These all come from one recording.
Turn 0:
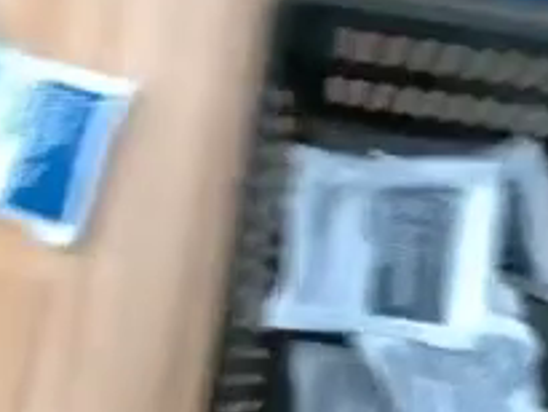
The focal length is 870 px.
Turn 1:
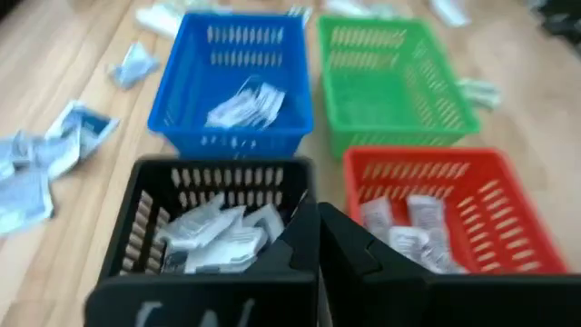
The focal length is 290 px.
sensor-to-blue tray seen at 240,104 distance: 10.7 inches
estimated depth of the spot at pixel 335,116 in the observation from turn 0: 9.7 inches
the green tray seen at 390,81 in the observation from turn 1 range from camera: 12.7 inches
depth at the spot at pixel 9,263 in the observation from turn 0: 9.7 inches
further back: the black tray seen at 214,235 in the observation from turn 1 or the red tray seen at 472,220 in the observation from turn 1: the red tray
